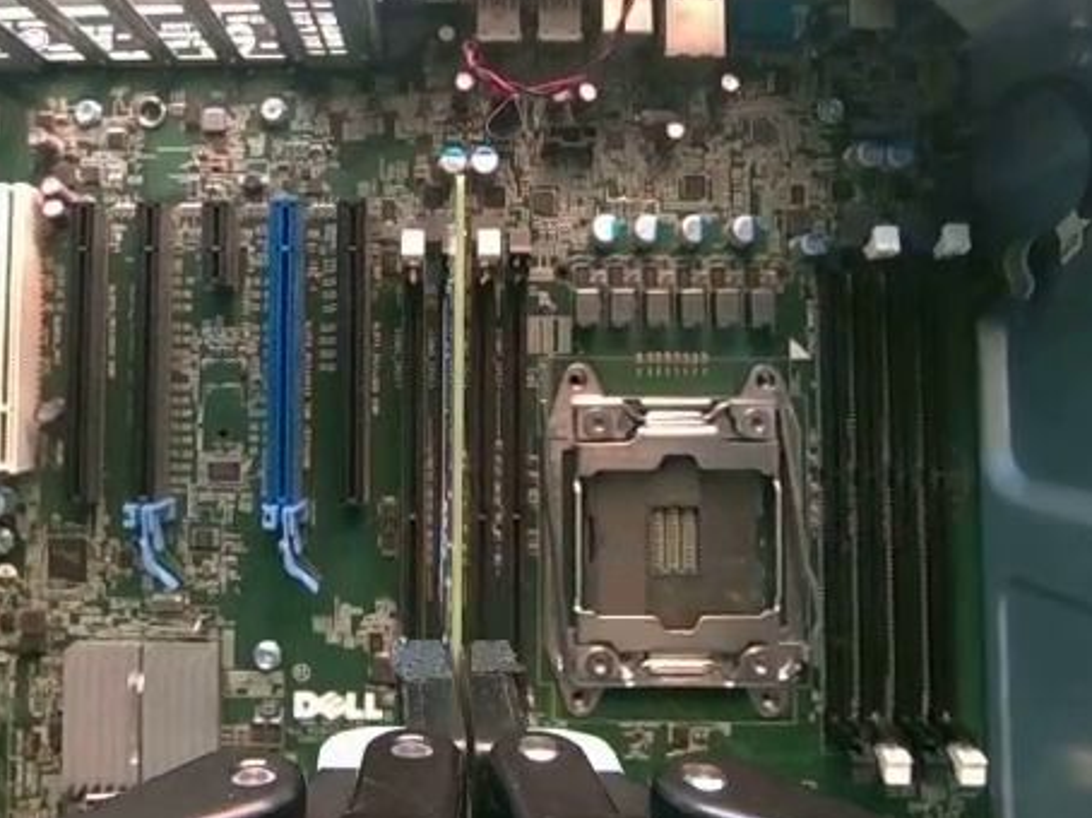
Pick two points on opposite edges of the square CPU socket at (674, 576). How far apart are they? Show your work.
Physical size ~ 8.4 cm
Endpoints: (657, 399), (686, 686)
Size in the image = sqrt((686 - 657)**2 + (686 - 399)**2) = 288 px
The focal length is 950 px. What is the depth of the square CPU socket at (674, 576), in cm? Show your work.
Depth = focal length * physical size / size in the image = 950 * 8.4 / 288 = 27.7 cm
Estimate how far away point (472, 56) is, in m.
0.285
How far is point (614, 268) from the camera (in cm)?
28.6
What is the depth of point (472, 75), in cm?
29.1
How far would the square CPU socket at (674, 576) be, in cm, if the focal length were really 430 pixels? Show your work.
Depth = focal length * physical size / size in the image = 430 * 8.4 / 288 = 12.5 cm
